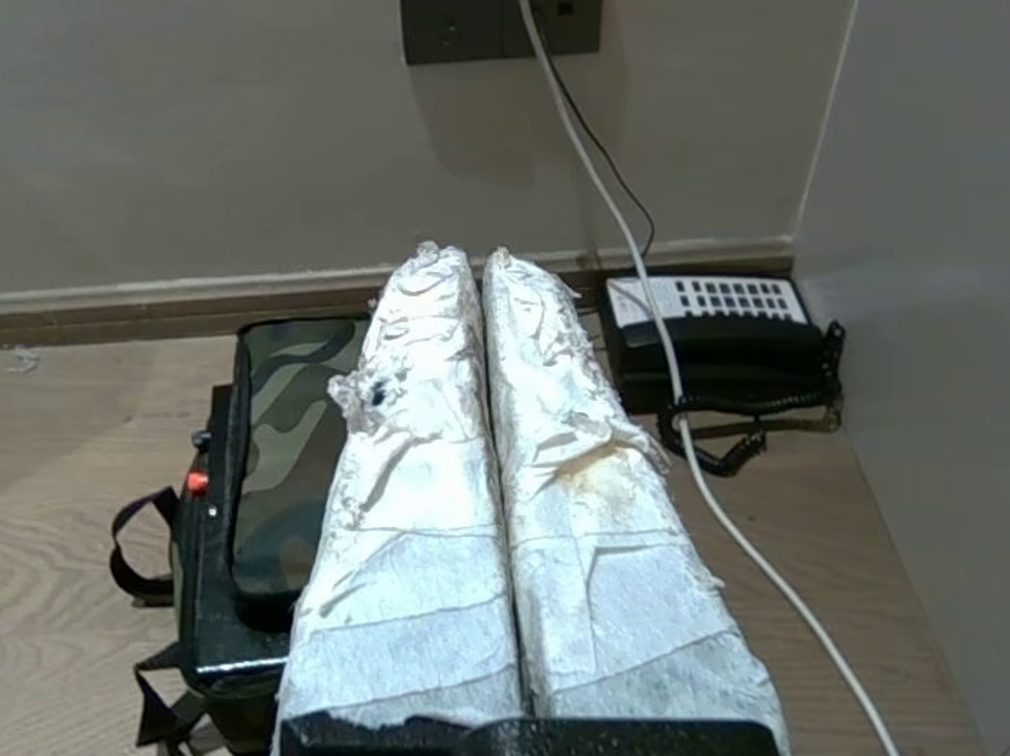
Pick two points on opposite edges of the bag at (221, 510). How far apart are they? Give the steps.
True size ~ 37.0 cm
Opposite edges: (166, 753), (265, 322)
Size in the image = sqrt((265 - 166)**2 + (753 - 322)**2) = 442 px
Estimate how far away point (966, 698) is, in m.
0.721
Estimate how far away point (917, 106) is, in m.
0.728
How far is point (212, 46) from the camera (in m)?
0.834
